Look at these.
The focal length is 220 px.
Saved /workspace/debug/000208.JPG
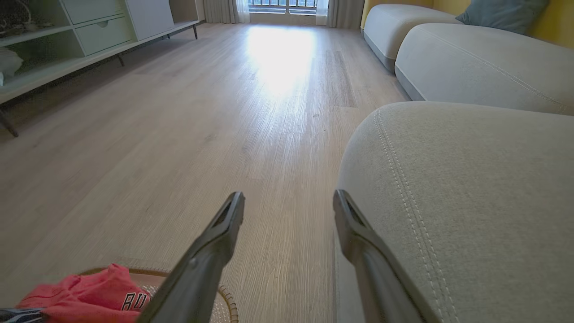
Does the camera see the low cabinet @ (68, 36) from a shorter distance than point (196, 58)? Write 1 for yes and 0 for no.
1
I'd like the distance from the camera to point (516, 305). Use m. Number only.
0.137
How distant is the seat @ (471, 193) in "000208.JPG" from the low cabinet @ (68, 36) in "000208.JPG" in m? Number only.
1.656
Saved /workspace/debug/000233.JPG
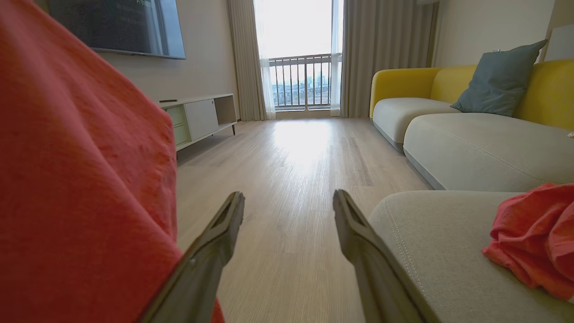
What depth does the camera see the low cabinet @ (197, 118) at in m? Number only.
1.918
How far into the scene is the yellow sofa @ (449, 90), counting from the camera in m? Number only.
1.974
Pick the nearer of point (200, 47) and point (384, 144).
point (384, 144)
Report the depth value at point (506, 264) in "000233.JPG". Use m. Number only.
0.265
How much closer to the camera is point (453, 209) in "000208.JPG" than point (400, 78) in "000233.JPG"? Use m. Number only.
2.235
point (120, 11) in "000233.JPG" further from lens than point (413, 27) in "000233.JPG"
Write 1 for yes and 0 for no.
0
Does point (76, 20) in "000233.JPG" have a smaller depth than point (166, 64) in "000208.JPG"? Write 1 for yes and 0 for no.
1
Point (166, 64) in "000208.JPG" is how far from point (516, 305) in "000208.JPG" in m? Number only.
1.999
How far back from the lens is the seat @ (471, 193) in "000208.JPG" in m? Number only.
0.207
